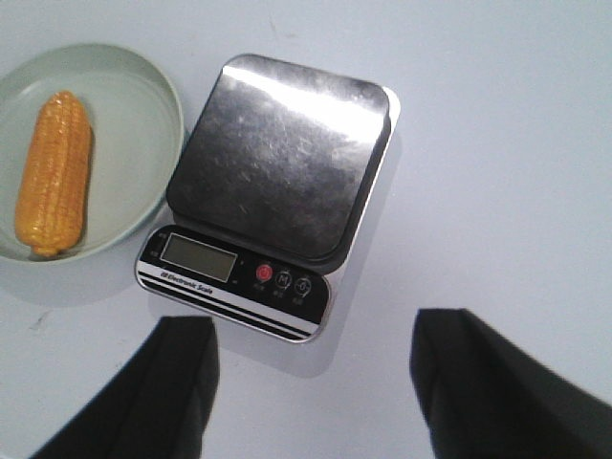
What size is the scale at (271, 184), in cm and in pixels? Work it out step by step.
True size ≈ 19.9 cm
Opposite edges: (223, 317), (310, 68)
Apparent size = √((310 - 223)² + (317 - 68)²) = 264 px
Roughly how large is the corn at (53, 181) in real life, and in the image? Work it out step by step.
True size ≈ 13.7 cm
Opposite edges: (45, 255), (63, 91)
Apparent size = √((63 - 45)² + (255 - 91)²) = 165 px
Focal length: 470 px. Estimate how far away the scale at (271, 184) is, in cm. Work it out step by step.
Distance from the camera = focal length · true size / apparent size = 470 · 19.9 / 264 = 35.4 cm
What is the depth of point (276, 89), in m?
0.36
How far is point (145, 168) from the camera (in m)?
0.39
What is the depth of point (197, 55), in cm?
43.5
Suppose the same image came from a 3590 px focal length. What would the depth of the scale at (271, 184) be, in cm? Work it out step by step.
Distance from the camera = focal length · true size / apparent size = 3590 · 19.9 / 264 = 270.6 cm
